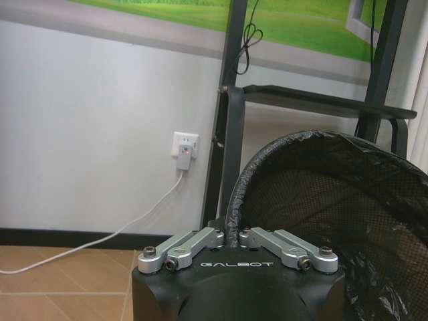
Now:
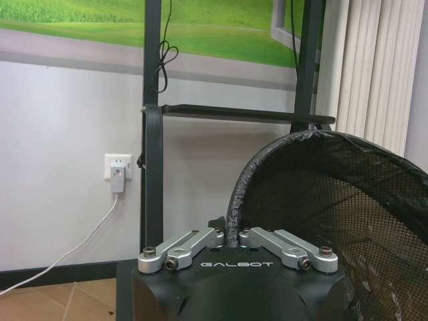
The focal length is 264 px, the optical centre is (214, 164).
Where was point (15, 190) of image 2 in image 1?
[93, 158]
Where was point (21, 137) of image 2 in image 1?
[103, 109]
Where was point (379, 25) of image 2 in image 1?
out of view
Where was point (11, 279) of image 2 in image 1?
[80, 239]
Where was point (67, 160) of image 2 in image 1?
[140, 135]
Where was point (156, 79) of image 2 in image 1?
[237, 62]
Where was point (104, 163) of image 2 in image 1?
[173, 141]
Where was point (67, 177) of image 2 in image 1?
[138, 150]
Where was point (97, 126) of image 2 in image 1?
[170, 105]
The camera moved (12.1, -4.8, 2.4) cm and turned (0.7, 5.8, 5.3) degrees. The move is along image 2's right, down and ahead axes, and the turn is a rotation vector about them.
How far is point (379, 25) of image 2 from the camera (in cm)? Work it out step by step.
Same point in image 1: out of view, so can't triangulate
Estimated depth ≈ 91.4 cm
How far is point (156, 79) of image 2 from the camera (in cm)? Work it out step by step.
Same point in image 1: (237, 62)
Lens distortion: small
Without the rotation = (237, 62) rotated by (-0.7, -5.8, -5.3) degrees = (201, 65)
Disparity in x = 201 − 156 = 45 px
Pixels from centre = 201 − 214 = -13 px
Depth = (focal length × move right − pixels from centre × move ahead) ÷ disparity = (264 × 12.1 − (-13) × 2.4) ÷ 45 = (3194.4 − (-31.2)) ÷ 45 = 3225.6 ÷ 45 = 71.7 cm
